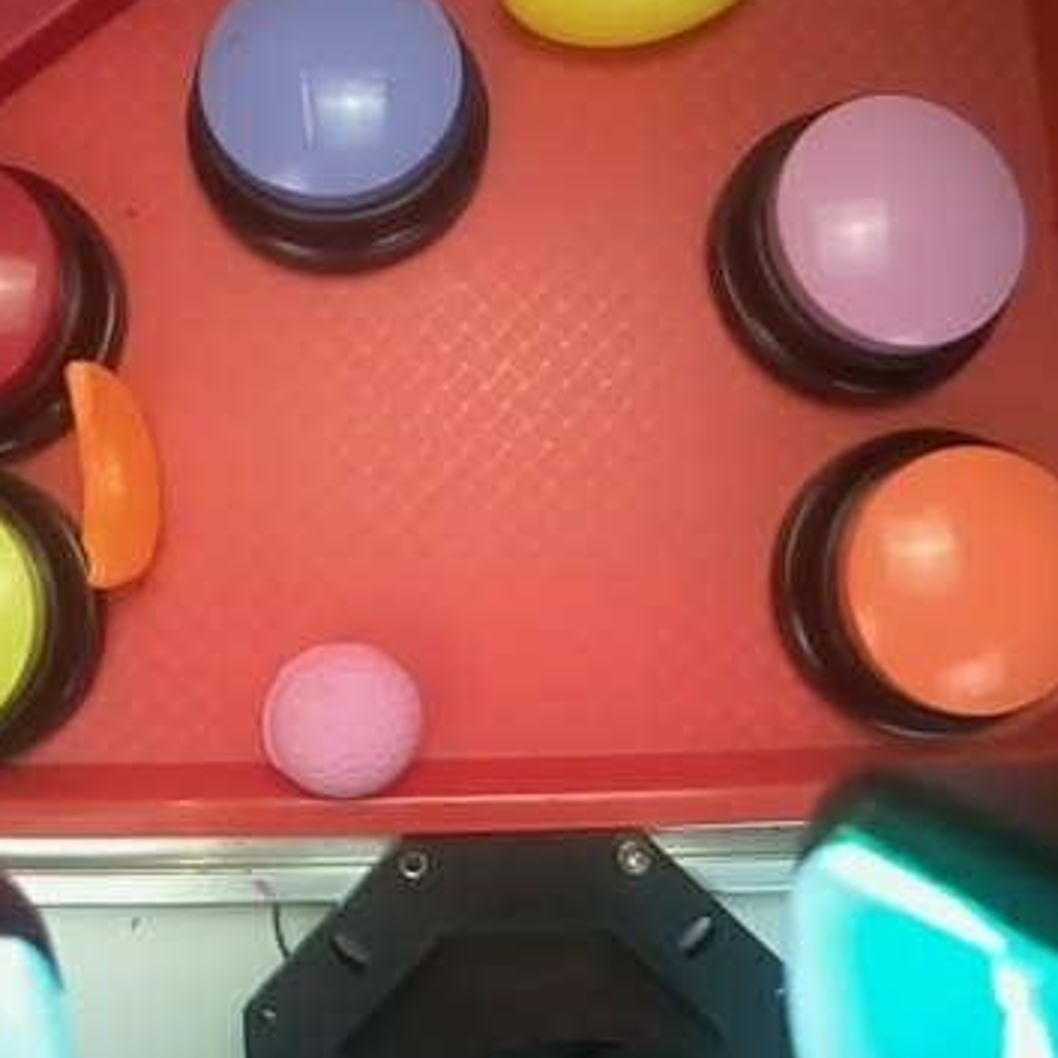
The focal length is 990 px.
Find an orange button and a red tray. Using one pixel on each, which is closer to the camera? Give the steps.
Orange button: pixel (966, 558), depth: about 25.0 cm
Red tray: pixel (502, 460), depth: about 28.4 cm
Compare the depths: 25.0 < 28.4
Closer to the camera: orange button
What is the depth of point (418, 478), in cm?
28.3
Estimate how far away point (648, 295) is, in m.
0.29
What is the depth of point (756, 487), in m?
0.28
